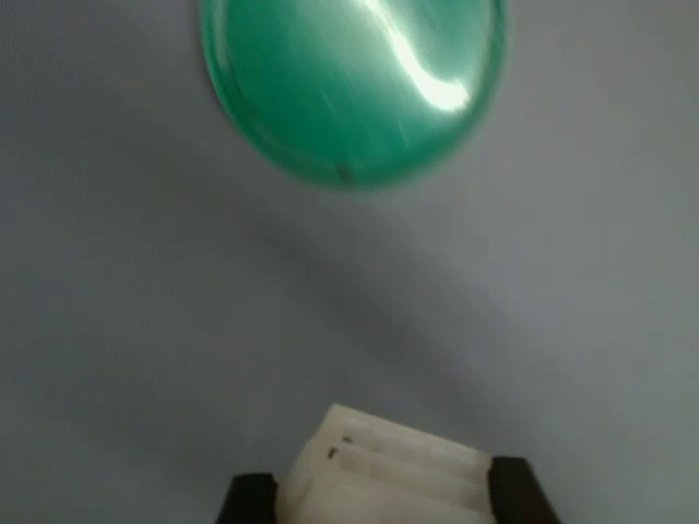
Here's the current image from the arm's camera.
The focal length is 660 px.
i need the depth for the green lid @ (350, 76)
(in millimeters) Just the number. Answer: 203
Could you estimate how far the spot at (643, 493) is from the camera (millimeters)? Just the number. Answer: 260
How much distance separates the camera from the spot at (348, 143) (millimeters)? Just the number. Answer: 210
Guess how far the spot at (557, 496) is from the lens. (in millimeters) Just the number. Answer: 258
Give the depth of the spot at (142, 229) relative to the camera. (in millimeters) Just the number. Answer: 219
